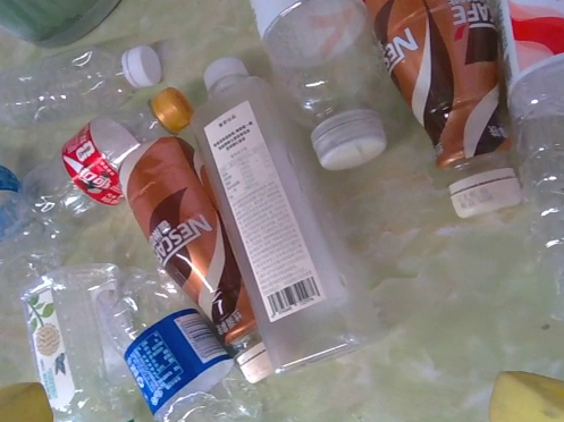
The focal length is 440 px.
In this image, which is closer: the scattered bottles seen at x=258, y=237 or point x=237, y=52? the scattered bottles seen at x=258, y=237
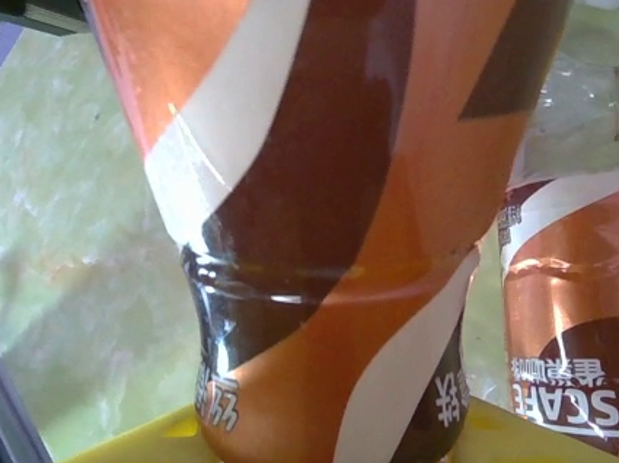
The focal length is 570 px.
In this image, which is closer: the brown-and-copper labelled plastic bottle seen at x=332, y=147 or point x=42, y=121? the brown-and-copper labelled plastic bottle seen at x=332, y=147
